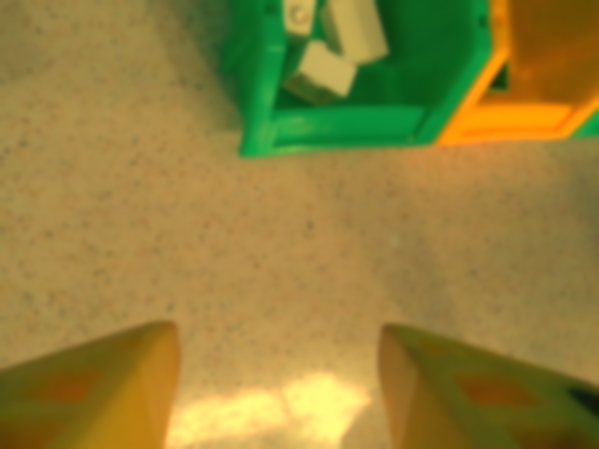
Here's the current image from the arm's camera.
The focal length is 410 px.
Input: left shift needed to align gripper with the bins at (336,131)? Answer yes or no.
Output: No.
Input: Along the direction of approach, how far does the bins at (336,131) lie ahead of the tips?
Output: 5.6 inches.
